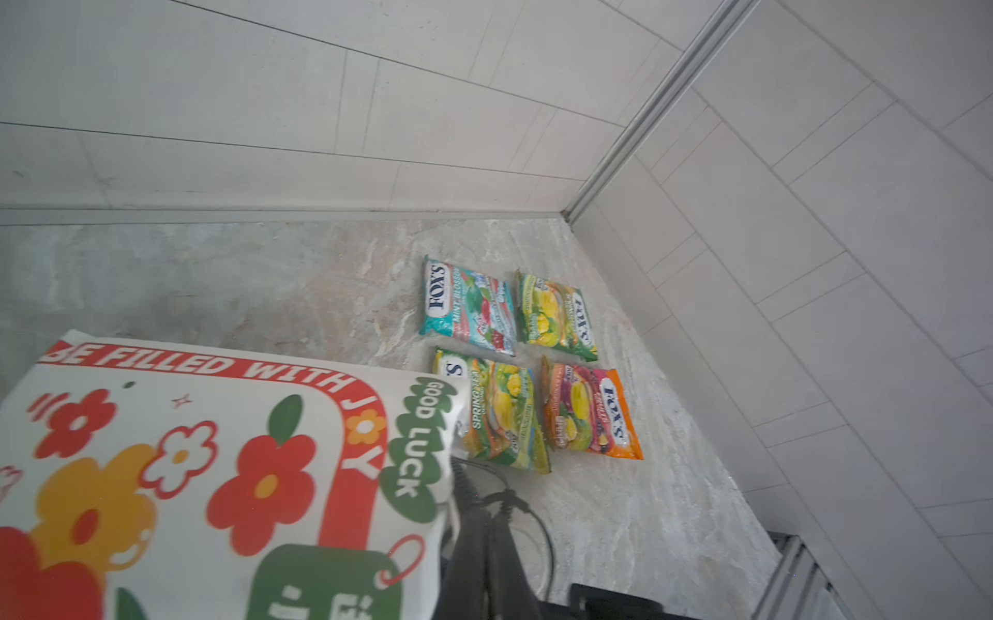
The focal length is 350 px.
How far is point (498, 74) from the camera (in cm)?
47.3
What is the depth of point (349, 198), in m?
0.529
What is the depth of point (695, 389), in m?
0.704
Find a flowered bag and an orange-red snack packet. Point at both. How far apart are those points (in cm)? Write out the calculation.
Flowered bag: at (163, 500), depth ≈ 14.0 cm
Orange-red snack packet: at (587, 416), depth ≈ 50.1 cm
Offset in the image plane ≈ 28.9 cm
Depth offset = 50.1 − 14.0 = 36.1 cm
Straight-line distance = √(offset in the image plane² + depth offset²) = √(28.9² + 36.1²) = 46.2 cm
